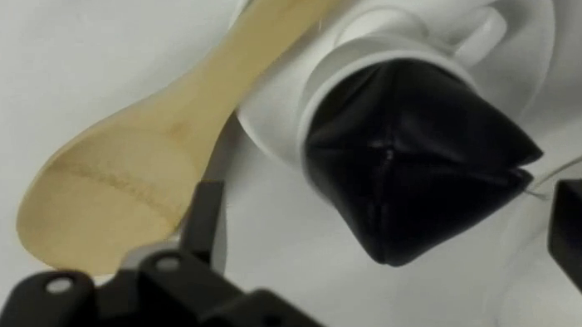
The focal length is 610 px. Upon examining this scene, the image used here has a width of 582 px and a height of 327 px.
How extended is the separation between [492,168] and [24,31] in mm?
176

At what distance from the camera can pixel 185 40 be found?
0.762 ft

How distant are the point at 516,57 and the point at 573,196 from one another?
0.090 metres

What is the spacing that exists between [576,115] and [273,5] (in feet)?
0.481

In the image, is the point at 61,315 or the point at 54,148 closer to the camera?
the point at 61,315

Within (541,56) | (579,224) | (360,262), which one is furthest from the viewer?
(360,262)

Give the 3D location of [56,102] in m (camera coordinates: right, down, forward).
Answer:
(-0.097, -0.025, 0.249)

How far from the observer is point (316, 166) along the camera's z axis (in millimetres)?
183

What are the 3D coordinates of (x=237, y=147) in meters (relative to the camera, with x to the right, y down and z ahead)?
(-0.024, -0.007, 0.268)

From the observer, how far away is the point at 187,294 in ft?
0.349

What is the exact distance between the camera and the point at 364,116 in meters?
0.171

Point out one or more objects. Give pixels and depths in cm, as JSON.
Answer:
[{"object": "wooden spoon", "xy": [275, 19], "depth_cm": 20.4}]

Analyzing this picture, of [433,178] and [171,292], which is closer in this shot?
[171,292]

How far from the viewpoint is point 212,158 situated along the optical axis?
27.2 centimetres

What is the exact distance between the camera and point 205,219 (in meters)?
0.133

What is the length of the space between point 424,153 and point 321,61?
6.6 centimetres

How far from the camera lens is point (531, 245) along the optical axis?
0.299 meters

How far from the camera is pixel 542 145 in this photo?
274mm
